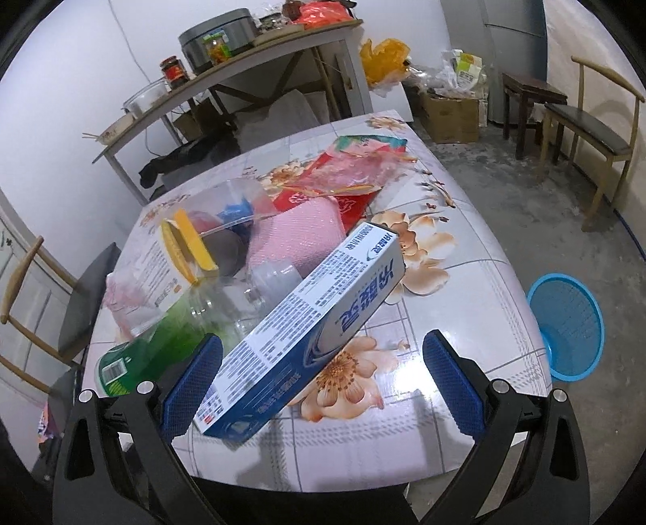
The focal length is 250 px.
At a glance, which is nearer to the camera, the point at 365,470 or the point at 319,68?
the point at 365,470

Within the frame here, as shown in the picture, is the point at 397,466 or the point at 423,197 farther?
the point at 423,197

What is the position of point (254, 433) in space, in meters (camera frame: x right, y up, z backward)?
(-0.051, -0.130, -0.159)

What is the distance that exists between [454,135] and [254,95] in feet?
4.368

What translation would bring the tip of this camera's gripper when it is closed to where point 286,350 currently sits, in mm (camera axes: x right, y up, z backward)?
(-22, -15, -19)

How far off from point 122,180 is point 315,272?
121.9 centimetres

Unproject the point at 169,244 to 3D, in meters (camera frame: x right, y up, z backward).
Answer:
(-0.138, 0.021, -0.197)

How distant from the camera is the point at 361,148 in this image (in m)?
0.353

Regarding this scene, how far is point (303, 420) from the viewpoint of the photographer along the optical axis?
159 mm

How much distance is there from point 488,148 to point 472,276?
137.9 cm

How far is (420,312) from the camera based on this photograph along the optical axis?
186mm

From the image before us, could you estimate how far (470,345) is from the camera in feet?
0.511

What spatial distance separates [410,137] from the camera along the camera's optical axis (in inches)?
15.16

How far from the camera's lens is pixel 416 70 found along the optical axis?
1163mm

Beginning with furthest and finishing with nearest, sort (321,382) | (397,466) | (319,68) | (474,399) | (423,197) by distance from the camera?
(319,68)
(423,197)
(321,382)
(397,466)
(474,399)

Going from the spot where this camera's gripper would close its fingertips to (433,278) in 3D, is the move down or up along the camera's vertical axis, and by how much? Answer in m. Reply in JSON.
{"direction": "up", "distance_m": 0.027}

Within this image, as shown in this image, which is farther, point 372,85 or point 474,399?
point 372,85

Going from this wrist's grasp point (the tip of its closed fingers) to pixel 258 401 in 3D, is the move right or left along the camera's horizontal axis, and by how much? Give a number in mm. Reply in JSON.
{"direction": "left", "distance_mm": 43}

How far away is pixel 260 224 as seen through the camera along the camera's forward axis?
0.891ft

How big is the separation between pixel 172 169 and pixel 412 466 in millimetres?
1304

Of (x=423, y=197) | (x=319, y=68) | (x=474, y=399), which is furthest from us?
(x=319, y=68)

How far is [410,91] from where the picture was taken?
48.69 inches

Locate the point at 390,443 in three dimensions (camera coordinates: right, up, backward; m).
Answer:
(0.047, -0.119, -0.132)

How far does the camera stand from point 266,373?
142 millimetres

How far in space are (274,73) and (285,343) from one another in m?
1.771

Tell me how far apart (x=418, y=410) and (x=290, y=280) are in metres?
0.136

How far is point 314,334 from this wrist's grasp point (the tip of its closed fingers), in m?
0.030
